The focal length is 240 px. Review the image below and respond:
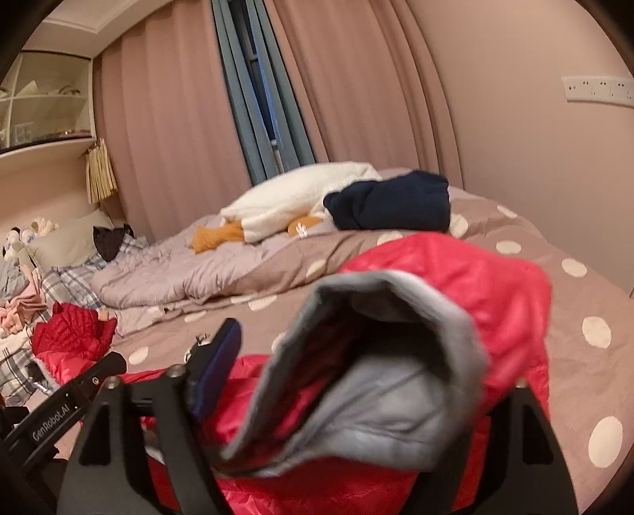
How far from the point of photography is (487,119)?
2.598ft

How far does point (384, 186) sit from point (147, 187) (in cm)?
146.1

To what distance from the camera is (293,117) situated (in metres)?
1.093

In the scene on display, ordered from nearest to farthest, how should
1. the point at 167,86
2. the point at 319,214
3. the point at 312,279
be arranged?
the point at 312,279 → the point at 319,214 → the point at 167,86

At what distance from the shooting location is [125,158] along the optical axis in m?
1.132

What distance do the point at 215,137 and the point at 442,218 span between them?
48.50 inches

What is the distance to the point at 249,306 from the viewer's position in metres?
0.521

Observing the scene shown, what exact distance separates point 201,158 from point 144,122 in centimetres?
54.5

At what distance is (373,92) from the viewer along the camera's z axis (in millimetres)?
1037

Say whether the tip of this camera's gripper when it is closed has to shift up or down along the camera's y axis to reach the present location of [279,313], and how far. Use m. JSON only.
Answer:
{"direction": "down", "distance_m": 0.070}

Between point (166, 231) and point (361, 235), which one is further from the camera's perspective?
point (166, 231)

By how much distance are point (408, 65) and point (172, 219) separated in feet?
5.591

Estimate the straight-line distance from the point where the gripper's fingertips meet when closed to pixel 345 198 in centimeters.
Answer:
48.2

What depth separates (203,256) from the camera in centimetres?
77.6

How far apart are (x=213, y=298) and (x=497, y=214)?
784 mm

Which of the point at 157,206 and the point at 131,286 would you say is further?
the point at 157,206

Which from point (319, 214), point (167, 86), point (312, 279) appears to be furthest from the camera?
point (167, 86)

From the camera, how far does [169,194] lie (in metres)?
1.273

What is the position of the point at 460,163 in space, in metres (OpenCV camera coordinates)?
(0.878, -0.589, 1.191)

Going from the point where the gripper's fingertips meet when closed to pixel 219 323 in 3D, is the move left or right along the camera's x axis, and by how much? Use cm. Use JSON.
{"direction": "left", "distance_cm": 21.3}

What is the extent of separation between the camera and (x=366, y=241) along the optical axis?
544 millimetres

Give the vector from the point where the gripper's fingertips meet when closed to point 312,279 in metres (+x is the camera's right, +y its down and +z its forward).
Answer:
(-0.008, 0.005, 0.404)

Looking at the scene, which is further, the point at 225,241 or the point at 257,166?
the point at 257,166

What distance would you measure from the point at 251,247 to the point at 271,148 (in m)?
0.775

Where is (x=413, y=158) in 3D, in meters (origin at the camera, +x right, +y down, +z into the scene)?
(0.543, -0.564, 1.183)

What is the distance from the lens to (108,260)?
0.920m

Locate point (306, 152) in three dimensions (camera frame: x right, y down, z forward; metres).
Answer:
(-0.051, -0.561, 1.172)
